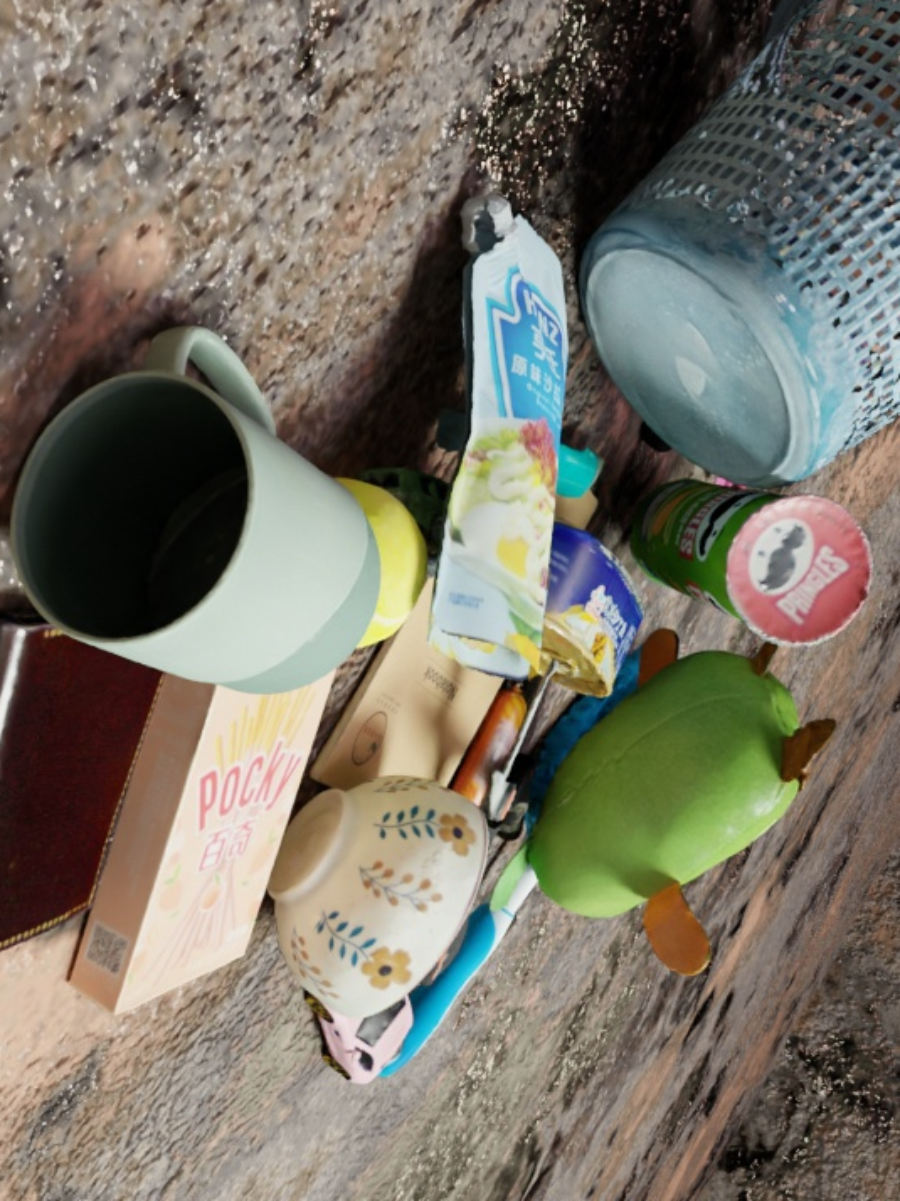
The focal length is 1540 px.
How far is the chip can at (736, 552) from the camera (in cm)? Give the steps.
Edge pixels: (628, 541), (871, 575)
True size across the view: about 13.2 cm
Size in pixels = sqrt((871 - 628)^2 + (575 - 541)^2) = 245 px
Distance = focal length * true size / size in pixels = 1540 * 13.2 / 245 = 83.0 cm
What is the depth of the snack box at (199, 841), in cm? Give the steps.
Edge pixels: (230, 688), (127, 1011)
True size across the view: about 13.5 cm
Size in pixels = sqrt((230 - 127)^2 + (1011 - 688)^2) = 339 px
Distance = focal length * true size / size in pixels = 1540 * 13.5 / 339 = 61.3 cm
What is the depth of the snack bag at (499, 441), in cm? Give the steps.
Edge pixels: (505, 198), (472, 668)
True size across the view: about 19.5 cm
Size in pixels = sqrt((505 - 472)^2 + (668 - 198)^2) = 471 px
Distance = focal length * true size / size in pixels = 1540 * 19.5 / 471 = 63.8 cm
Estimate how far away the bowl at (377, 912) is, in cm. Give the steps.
Edge pixels: (379, 777), (377, 1014)
True size across the view: about 10.7 cm
Size in pixels = sqrt((379 - 377)^2 + (1014 - 777)^2) = 237 px
Distance = focal length * true size / size in pixels = 1540 * 10.7 / 237 = 69.5 cm
